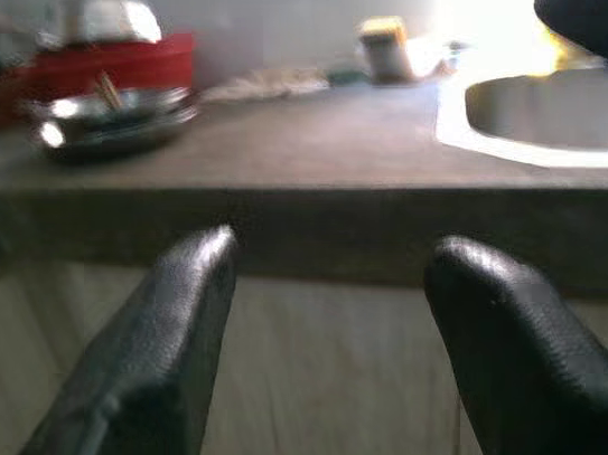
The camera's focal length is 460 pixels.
Operator: Is it the spot at pixel (264,208) or the spot at pixel (553,311) that's closer to the camera?
Robot: The spot at pixel (553,311)
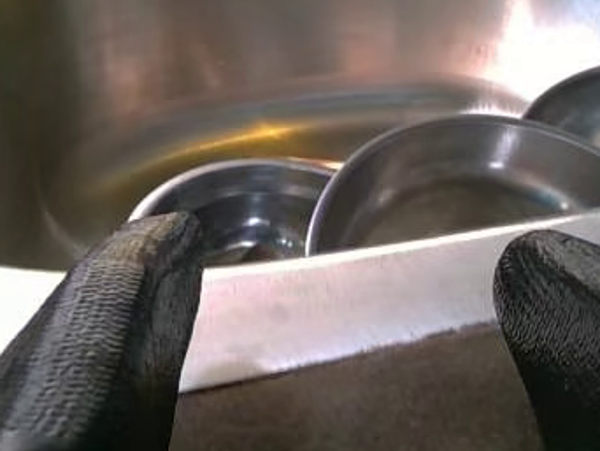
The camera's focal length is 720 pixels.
Operator: Is it the spot at pixel (300,41) or the spot at pixel (402,332) that's closer to the camera?
Robot: The spot at pixel (402,332)
